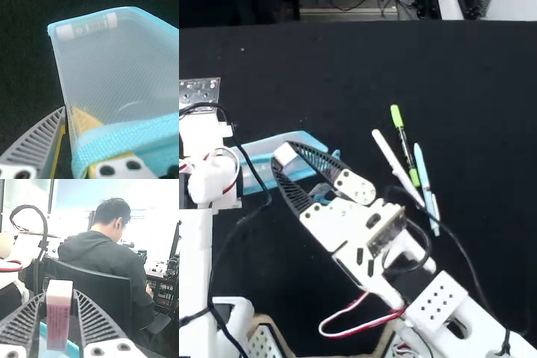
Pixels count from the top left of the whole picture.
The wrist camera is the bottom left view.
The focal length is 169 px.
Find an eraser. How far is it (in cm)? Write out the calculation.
Pixel: (59, 319)
Edge pixels: (46, 314), (69, 316)
Size in the image = sqrt((69 - 46)**2 + (316 - 314)**2) = 23 px
Actual size ~ 1.7 cm
Depth = focal length * actual size / size in the image = 169 * 1.7 / 23 = 12.5 cm
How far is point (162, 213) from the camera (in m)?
2.164
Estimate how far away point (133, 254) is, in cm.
69.4
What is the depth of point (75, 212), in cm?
308.3
